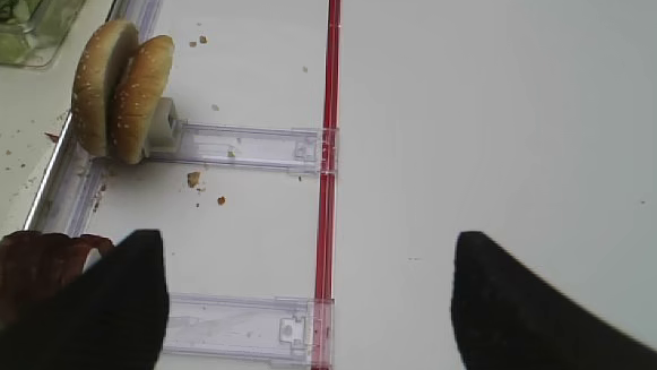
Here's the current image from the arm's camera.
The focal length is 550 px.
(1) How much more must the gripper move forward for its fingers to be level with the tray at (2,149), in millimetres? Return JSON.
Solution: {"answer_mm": 265}
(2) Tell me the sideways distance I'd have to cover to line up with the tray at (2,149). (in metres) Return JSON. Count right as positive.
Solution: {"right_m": -0.22}
